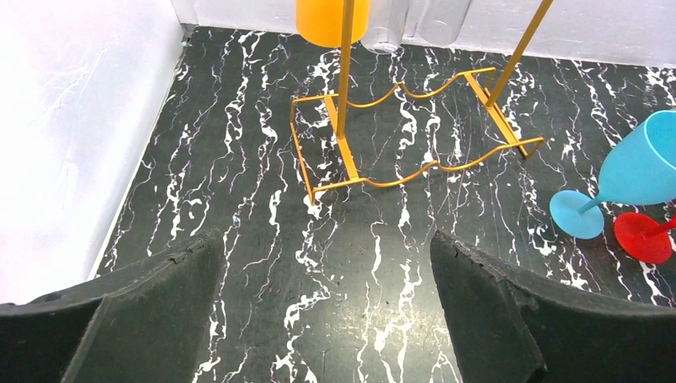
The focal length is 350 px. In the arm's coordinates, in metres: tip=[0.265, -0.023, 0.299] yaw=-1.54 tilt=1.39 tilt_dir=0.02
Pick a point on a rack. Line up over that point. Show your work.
Rack: at (343, 80)
Spot straight below the gripper: (318, 331)
Gap right in the image: about 0.022 m
Gap up in the image: about 0.242 m
Image right, in the arm's axes = (cos(yaw), sin(yaw)) = (cos(-1.54), sin(-1.54)) = (0.031, -1.000)
Image up, in the arm's axes = (-sin(yaw), cos(yaw)) = (1.000, 0.031)
Move = gap right * image right + gap up * image up = 0.022 * (0.031, -1.000) + 0.242 * (1.000, 0.031) = (0.243, -0.014) m
Target = tip + move = (0.265, -0.023) + (0.243, -0.014) = (0.508, -0.037) m
Length of the move = sqrt(0.243^2 + (-0.014)^2) = 0.243 m
Lined up to begin with (within 0.02 m)? 0.243 >= 0.02, so no
